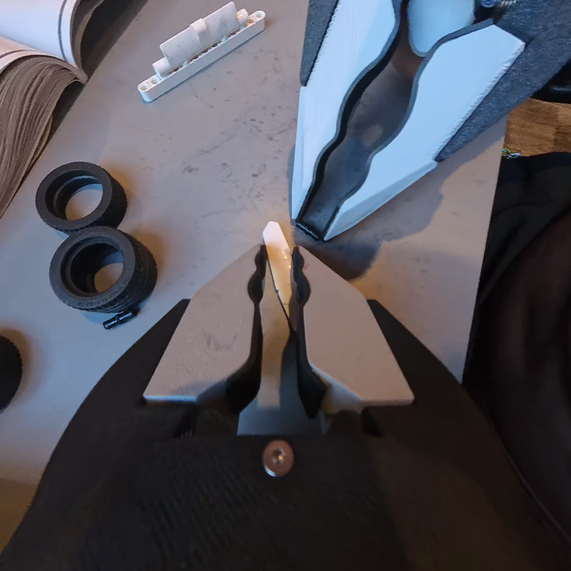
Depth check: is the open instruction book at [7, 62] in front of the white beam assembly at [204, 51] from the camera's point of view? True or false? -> True
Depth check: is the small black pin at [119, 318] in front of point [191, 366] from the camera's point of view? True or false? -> False
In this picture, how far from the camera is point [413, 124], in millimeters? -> The camera is 105 mm from point [413, 124].
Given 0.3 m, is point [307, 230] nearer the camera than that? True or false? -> True
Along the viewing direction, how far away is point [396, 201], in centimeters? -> Roughly 16.1 cm.
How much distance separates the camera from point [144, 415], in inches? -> It's about 2.4 in away.
